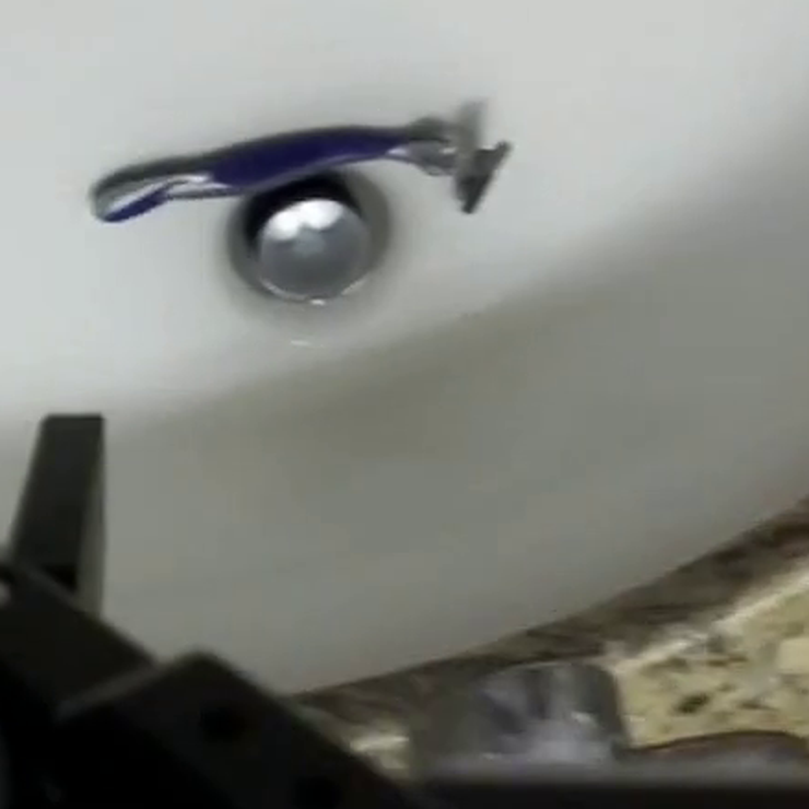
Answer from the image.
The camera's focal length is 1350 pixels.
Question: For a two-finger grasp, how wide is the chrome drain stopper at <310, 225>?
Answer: About 5.1 centimeters.

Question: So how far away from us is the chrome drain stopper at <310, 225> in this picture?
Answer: About 43.4 centimeters.

